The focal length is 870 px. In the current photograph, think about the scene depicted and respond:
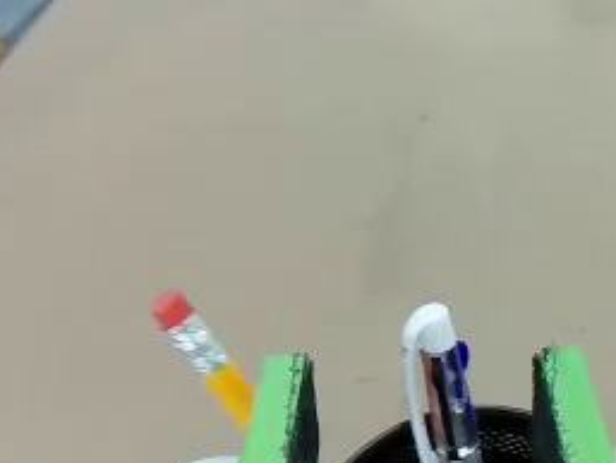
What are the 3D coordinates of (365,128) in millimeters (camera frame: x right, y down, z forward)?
(24, -44, 371)

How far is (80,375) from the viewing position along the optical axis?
1.038 ft

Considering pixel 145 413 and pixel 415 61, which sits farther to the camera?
pixel 415 61

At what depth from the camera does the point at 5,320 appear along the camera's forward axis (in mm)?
331

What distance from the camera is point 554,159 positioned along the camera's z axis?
0.35 metres

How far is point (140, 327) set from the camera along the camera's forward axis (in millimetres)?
326

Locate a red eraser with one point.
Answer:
[171, 308]

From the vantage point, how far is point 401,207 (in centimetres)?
34.7

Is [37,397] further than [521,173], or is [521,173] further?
[521,173]

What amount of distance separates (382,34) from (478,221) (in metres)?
0.11

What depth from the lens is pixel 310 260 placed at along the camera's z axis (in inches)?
13.28

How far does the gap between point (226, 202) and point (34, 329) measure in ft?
0.31

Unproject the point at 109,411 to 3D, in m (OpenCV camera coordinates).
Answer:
(-0.073, 0.066, 0.308)

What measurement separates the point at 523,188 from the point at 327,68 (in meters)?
0.11

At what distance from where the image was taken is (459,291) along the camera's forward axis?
32.5 cm

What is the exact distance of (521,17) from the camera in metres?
0.40

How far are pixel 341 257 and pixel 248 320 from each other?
1.74 inches

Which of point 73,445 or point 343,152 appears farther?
point 343,152
